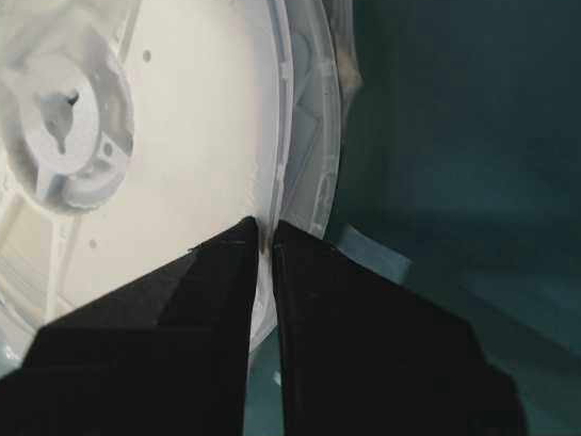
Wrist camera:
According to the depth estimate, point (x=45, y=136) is 21 centimeters from the camera.
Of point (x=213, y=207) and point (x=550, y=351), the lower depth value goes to point (x=550, y=351).
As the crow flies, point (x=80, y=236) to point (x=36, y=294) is 3 centimeters.
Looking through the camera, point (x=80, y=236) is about 21 centimeters away.
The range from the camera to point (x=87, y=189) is 21 centimeters.
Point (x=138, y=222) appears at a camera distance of 20 centimeters.
